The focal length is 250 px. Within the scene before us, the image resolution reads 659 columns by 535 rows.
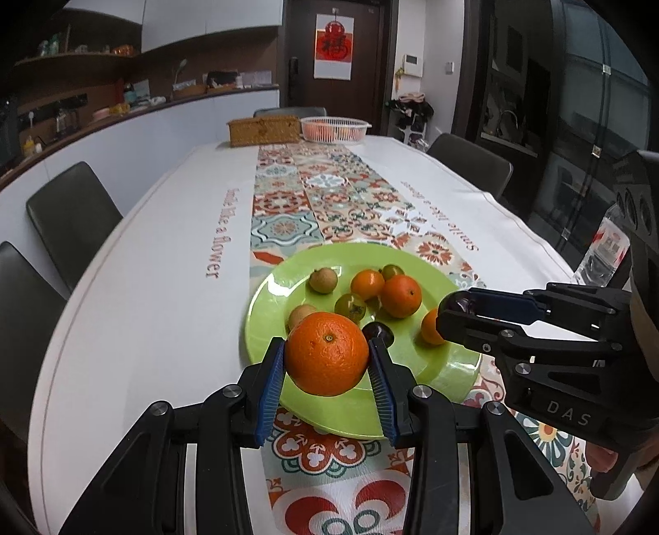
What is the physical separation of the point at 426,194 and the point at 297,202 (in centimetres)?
28.2

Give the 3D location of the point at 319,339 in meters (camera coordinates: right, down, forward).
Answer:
(-0.003, 0.023, 0.097)

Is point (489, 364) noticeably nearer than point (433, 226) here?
Yes

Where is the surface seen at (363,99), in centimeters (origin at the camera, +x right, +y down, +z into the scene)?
(34.0, -165.0, 187.8)

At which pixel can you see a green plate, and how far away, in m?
(268, 325), 0.211 m

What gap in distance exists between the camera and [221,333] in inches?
8.74

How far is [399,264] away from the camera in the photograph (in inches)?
11.05

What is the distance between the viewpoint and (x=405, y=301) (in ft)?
0.718

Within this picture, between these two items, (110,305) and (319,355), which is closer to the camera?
(319,355)

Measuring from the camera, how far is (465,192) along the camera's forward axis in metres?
0.545

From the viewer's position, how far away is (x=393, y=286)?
0.738 ft

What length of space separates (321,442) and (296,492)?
0.043 meters

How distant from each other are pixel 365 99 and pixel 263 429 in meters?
2.512

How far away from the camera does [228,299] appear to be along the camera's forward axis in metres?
0.254

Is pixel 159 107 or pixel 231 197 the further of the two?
pixel 159 107

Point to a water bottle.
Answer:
(601, 251)

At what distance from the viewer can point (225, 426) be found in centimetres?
6.0

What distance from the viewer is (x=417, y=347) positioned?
0.699ft

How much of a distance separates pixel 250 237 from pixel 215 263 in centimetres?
6.7
